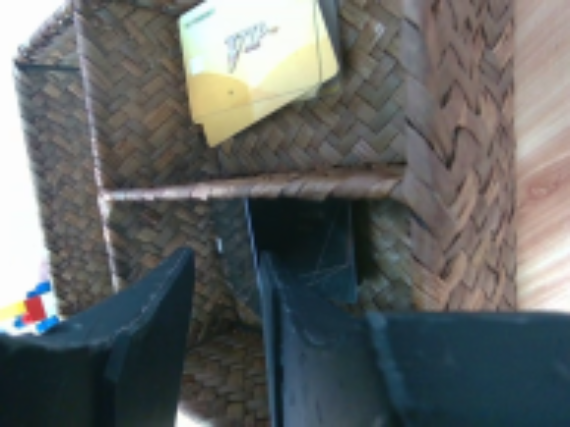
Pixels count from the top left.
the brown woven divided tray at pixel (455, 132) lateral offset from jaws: Right 5.3 cm
